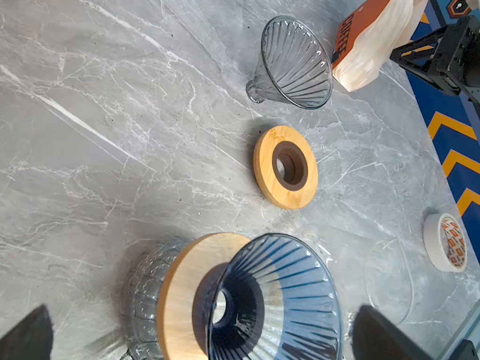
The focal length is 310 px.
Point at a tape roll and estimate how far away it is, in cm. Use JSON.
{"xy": [447, 242], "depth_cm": 57.2}
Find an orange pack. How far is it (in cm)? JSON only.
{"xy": [368, 14], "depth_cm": 50.4}
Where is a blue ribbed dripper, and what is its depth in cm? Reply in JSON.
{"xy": [276, 326], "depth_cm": 21.9}
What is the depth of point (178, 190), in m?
0.339
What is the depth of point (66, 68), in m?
0.311
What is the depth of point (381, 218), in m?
0.501
